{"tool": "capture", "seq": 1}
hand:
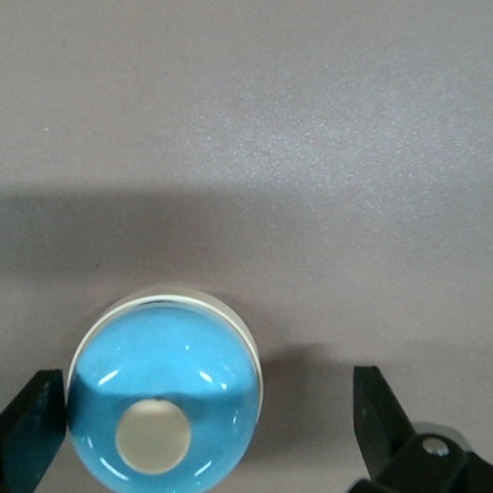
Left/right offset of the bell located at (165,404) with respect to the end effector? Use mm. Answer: Left by 10 millimeters.
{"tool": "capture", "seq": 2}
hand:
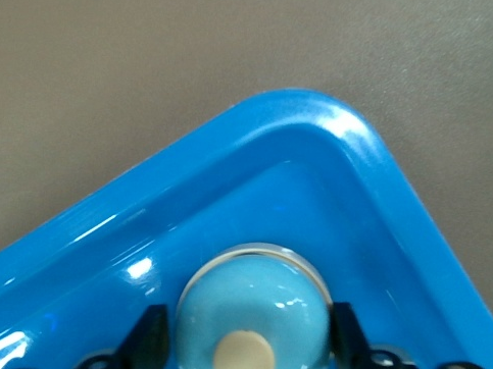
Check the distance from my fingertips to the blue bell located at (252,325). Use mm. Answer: Approximately 38 millimeters.
